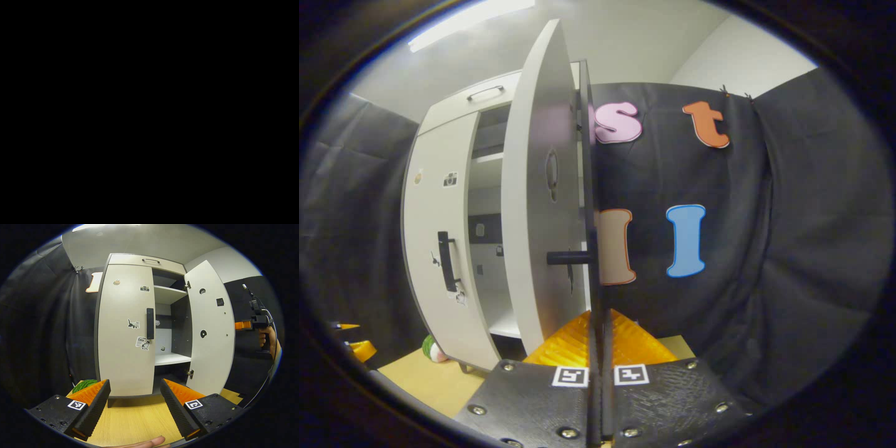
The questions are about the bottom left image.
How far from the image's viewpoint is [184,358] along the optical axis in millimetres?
540

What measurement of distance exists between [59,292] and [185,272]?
3.127ft

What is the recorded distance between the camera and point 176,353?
0.689 m

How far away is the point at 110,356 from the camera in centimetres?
38.1

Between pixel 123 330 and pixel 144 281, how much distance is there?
11.57 inches

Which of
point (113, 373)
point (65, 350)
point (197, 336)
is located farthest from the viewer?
point (65, 350)

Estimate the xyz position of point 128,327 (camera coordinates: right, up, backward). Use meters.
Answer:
(-0.086, 0.040, -0.398)

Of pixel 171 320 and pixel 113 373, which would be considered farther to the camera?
pixel 171 320

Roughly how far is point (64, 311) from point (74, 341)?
32.3 centimetres

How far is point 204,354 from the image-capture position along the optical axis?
0.417 metres

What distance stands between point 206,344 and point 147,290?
390mm

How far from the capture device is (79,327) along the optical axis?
2.291ft

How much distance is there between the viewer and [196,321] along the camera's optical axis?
47.8 centimetres

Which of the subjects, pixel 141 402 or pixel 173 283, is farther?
pixel 173 283

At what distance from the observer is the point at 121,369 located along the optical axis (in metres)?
0.395

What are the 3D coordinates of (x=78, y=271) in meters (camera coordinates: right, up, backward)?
(-0.734, 0.826, -0.648)

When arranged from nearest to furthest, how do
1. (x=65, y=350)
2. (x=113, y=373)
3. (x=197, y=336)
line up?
(x=113, y=373), (x=197, y=336), (x=65, y=350)

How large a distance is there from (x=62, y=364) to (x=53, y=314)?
0.478 meters

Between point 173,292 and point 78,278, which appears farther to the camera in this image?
point 78,278

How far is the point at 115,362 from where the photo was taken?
387 mm

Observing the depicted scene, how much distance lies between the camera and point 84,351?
71.8 centimetres

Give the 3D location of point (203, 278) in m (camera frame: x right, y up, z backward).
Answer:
(0.282, 0.321, -0.364)

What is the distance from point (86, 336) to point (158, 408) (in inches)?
32.79
